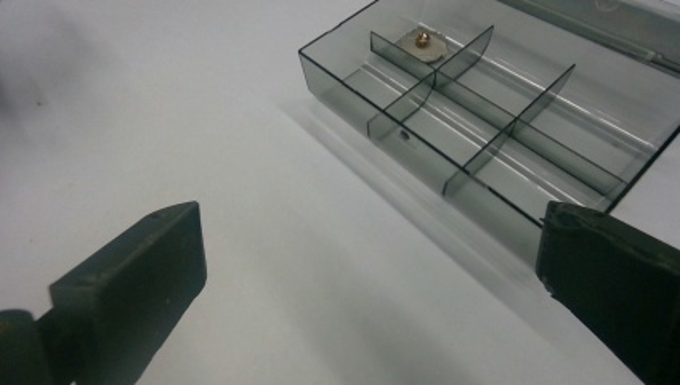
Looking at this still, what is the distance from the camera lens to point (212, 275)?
19.6 centimetres

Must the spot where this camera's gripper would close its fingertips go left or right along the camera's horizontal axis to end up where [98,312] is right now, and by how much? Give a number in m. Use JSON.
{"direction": "left", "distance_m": 0.047}

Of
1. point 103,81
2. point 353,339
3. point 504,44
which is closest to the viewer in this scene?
point 353,339

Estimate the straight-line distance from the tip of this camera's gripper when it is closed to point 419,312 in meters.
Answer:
0.088

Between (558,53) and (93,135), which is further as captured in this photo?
(93,135)

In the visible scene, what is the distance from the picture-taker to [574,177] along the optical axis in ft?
0.641

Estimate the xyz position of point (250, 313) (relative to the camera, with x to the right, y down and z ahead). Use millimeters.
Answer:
(-46, 64, 183)

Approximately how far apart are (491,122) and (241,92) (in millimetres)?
181

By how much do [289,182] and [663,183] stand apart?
21.5 cm

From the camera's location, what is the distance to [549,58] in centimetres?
22.9

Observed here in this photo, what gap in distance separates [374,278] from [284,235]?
58 millimetres

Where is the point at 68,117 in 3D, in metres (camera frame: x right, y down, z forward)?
(-0.216, -0.059, 0.276)

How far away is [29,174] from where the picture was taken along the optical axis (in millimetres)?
249

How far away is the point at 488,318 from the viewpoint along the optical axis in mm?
169

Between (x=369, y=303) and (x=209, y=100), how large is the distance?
0.637 feet

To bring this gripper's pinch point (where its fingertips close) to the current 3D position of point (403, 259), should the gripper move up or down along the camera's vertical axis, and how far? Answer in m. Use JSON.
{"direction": "down", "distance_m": 0.030}

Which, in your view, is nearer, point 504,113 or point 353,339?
point 353,339

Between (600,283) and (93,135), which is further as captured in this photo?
(93,135)

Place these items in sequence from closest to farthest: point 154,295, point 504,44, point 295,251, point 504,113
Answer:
point 154,295, point 295,251, point 504,113, point 504,44

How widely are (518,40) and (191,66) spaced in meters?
0.252

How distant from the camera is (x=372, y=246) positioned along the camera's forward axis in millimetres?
194

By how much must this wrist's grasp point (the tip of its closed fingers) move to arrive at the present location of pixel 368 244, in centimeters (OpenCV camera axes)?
(0.7, 2.3, 8.2)

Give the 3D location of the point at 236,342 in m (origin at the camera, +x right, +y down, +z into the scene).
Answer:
(-0.052, 0.077, 0.177)

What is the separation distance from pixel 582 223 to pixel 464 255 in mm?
113

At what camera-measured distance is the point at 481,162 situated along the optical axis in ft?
0.658

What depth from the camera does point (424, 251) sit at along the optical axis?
18.9 cm

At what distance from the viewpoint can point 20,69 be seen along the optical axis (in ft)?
1.031
